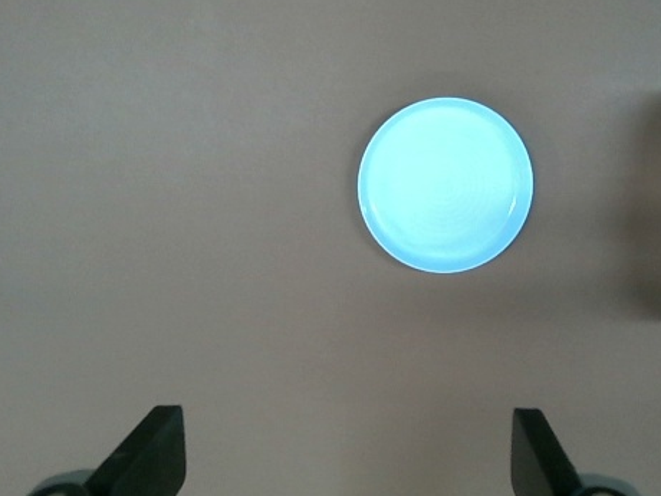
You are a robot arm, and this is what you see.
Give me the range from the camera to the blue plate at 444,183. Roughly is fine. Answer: About 59 centimeters from the camera.
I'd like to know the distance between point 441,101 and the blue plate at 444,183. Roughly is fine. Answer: About 9 centimeters, straight-line.
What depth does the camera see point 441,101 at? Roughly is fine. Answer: 57 centimeters, roughly.
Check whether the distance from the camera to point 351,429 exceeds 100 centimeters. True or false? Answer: False
